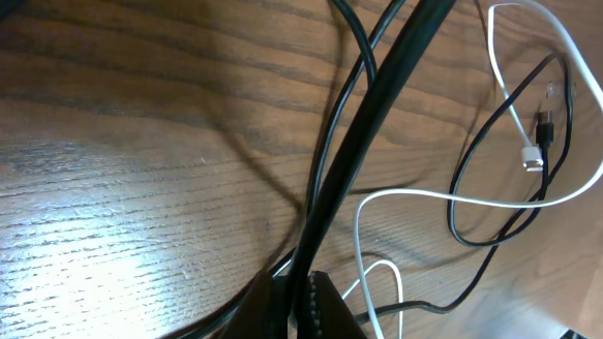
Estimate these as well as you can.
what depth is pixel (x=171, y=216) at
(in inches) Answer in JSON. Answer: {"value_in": 5.4}
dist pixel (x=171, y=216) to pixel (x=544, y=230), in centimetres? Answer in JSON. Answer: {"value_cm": 47.9}
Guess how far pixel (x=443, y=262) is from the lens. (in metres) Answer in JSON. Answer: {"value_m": 0.293}
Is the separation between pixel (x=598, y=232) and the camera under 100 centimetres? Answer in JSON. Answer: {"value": true}
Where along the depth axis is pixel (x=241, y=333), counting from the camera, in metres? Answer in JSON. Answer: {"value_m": 0.061}
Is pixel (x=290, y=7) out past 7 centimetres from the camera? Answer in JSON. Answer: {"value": true}
